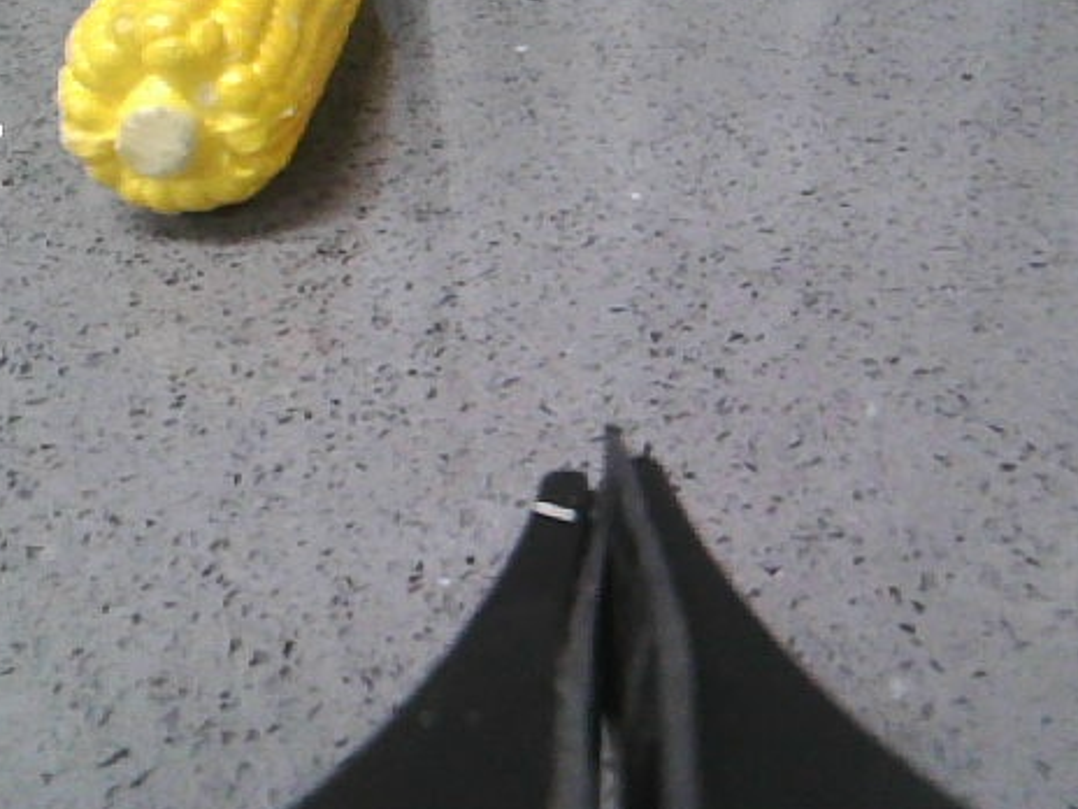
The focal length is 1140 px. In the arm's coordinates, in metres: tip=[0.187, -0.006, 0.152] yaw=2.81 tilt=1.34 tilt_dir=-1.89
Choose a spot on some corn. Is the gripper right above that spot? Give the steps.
Corn: at (200, 59)
Spot straight below the gripper: (635, 800)
Gap right in the picture: about -0.076 m
Gap up in the picture: about 0.121 m
Picture right, in the arm's axes = (cos(yaw), sin(yaw)) = (cos(2.81), sin(2.81)) = (-0.946, 0.326)
Picture up, in the arm's axes = (-sin(yaw), cos(yaw)) = (-0.326, -0.946)
Move = gap right * picture right + gap up * picture up = -0.076 * (-0.946, 0.326) + 0.121 * (-0.326, -0.946) = (0.032, -0.139) m
Target = tip + move = (0.187, -0.006) + (0.032, -0.139) = (0.219, -0.145) m
Distance to move = sqrt(0.032^2 + (-0.139)^2) = 0.143 m
Lined up (within 0.02 m)? 0.143 >= 0.02, so no
